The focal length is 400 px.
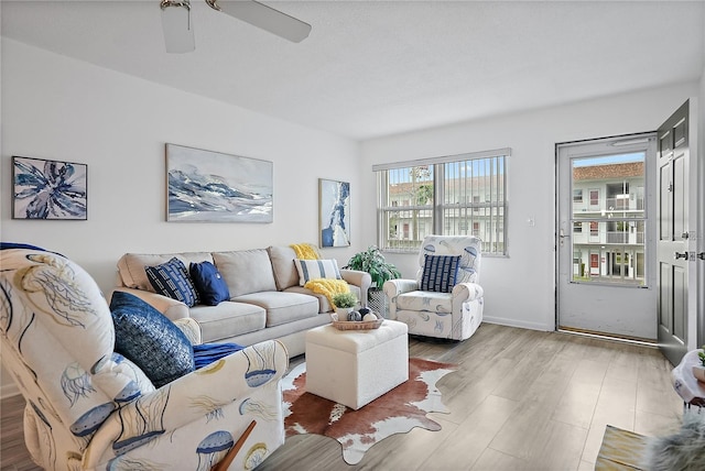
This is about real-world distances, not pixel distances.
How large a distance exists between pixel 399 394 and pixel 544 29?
8.69 feet

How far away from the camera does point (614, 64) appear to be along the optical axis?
322 cm

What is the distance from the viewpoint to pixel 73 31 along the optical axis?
2.67 m

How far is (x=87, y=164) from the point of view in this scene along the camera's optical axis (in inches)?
124

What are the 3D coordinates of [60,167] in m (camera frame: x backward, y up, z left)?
(-2.99, 0.51, 2.21)

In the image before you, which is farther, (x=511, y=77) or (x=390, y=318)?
(x=390, y=318)

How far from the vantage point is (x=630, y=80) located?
3.60m

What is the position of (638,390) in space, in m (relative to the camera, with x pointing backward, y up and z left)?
(-2.79, -1.09, -2.01)

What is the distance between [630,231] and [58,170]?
524 cm

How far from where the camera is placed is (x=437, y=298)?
396 cm

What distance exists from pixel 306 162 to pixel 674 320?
161 inches

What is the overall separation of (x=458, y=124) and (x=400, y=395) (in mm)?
3586

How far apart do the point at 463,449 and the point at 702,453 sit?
106 cm

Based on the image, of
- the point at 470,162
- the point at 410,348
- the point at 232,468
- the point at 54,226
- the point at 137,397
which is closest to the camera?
the point at 137,397

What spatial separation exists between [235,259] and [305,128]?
2135mm

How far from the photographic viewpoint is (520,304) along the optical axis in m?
4.63

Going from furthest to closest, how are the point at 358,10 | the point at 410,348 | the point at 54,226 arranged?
the point at 410,348
the point at 54,226
the point at 358,10

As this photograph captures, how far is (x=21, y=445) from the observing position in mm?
2145

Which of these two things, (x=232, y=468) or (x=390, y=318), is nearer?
(x=232, y=468)

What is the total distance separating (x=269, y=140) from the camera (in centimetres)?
466

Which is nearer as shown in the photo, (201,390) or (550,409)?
(201,390)

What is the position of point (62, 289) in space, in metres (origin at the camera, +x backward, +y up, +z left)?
(-1.20, -0.17, 0.88)

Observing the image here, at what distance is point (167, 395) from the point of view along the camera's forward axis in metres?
1.42
